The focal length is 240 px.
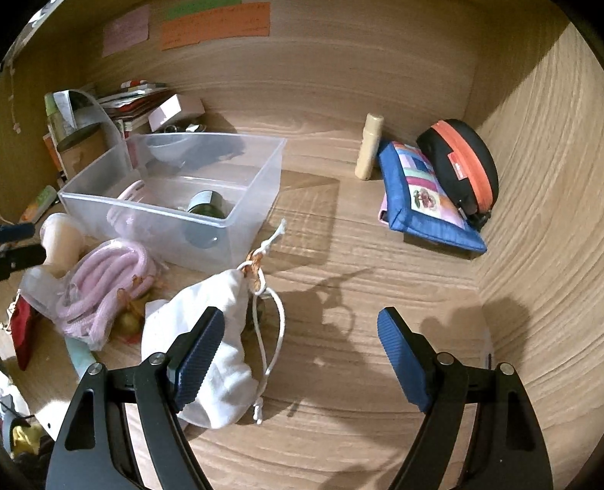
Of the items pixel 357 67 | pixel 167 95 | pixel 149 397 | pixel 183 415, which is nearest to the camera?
pixel 149 397

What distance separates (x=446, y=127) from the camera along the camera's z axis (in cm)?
22.5

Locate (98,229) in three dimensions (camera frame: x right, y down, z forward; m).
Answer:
(-0.238, -0.020, 0.201)

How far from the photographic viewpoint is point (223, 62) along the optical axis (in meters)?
0.282

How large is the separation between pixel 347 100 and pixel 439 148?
163 millimetres

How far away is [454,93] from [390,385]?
0.390 meters

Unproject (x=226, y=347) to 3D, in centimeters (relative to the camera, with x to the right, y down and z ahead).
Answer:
(-4.0, 5.4, 11.2)

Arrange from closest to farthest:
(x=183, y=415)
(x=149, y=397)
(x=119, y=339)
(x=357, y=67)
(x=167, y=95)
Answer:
(x=149, y=397) → (x=183, y=415) → (x=119, y=339) → (x=357, y=67) → (x=167, y=95)

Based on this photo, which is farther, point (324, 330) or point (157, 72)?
point (157, 72)

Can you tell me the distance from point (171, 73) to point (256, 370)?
0.468 m

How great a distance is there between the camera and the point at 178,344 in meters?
0.074

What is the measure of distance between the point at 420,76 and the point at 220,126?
0.340 meters

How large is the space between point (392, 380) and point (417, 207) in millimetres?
160

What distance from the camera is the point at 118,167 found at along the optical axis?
0.853ft

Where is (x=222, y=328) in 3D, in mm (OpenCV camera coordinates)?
(-38, 40, 103)

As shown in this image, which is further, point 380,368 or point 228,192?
point 228,192

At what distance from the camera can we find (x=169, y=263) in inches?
8.21

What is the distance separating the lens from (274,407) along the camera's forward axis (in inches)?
5.14

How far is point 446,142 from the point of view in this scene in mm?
216

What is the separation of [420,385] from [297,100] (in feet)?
1.241

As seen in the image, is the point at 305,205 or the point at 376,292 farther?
the point at 305,205

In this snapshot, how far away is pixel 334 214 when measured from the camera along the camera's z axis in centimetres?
28.0

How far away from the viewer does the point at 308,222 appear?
0.265 m
